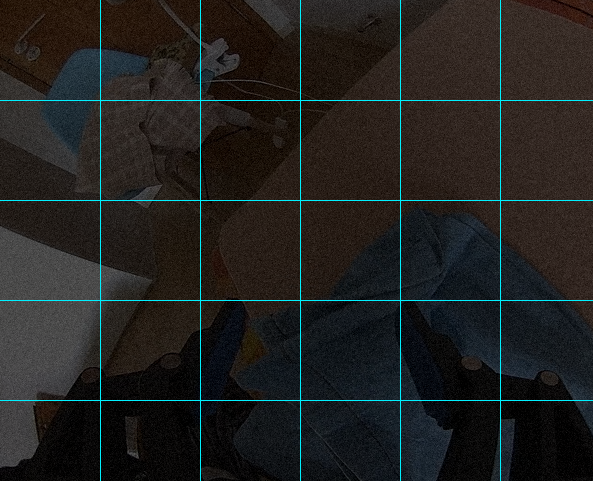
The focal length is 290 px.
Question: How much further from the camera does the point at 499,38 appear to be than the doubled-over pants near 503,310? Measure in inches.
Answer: 2.0

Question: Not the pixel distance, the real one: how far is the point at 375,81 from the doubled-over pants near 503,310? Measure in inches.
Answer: 11.0

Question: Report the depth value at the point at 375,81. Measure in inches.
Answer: 11.6

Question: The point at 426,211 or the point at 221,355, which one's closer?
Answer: point at 221,355

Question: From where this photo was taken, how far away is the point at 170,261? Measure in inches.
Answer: 49.8

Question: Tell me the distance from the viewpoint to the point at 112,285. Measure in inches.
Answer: 46.0

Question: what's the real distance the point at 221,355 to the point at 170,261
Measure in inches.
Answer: 51.4

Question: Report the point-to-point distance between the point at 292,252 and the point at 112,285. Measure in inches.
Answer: 49.7

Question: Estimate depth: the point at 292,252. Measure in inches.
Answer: 11.2

